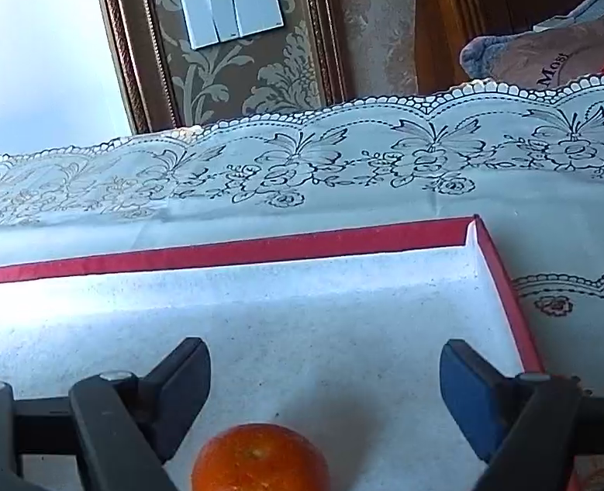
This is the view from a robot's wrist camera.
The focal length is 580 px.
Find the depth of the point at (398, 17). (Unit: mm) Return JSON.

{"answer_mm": 1141}

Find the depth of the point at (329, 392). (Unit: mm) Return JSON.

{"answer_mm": 236}

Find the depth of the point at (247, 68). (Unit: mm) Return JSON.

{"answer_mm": 945}

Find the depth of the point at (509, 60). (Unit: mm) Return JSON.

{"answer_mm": 986}

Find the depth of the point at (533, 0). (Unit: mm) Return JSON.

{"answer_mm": 1174}

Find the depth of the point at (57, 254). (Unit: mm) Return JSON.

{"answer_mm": 401}

